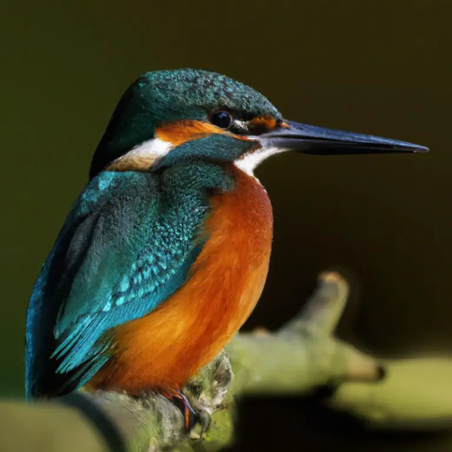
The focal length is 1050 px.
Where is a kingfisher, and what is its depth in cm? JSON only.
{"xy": [167, 236], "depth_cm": 27.5}
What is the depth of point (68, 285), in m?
0.266
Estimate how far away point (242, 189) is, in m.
0.298
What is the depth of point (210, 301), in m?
0.280
